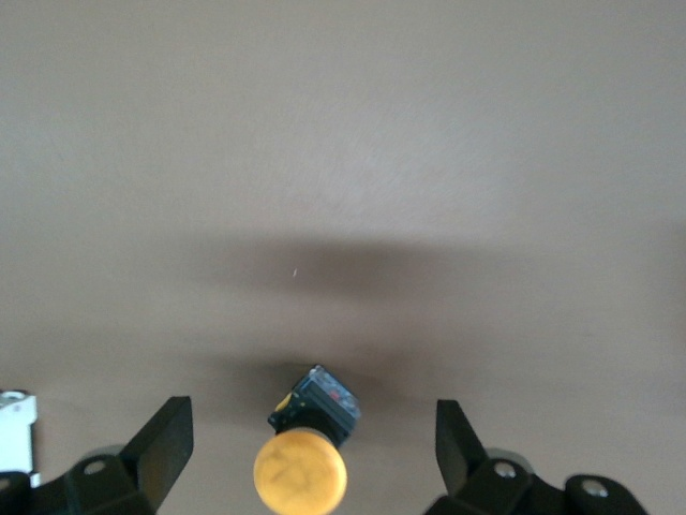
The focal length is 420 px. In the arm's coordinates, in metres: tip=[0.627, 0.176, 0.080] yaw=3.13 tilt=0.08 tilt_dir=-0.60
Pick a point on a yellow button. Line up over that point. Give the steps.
Yellow button: at (301, 470)
Going straight down, the gripper lands at: (335, 350)
Gap right in the picture ≈ -0.008 m
Gap up in the picture ≈ -0.024 m
Picture right, in the arm's axes = (cos(yaw), sin(yaw)) = (cos(3.13), sin(3.13)) = (-1.000, 0.012)
Picture up, in the arm's axes = (-sin(yaw), cos(yaw)) = (-0.012, -1.000)
Move = gap right · picture right + gap up · picture up = -0.008 · (-1.000, 0.012) + (-0.024) · (-0.012, -1.000) = (0.008, 0.024) m
New position = tip + move = (0.627, 0.176) + (0.008, 0.024) = (0.635, 0.200) m
Distance to move = √(0.008² + 0.024²) = 0.025 m
Lined up already (within 0.02 m)? 0.025 ≥ 0.02, so no
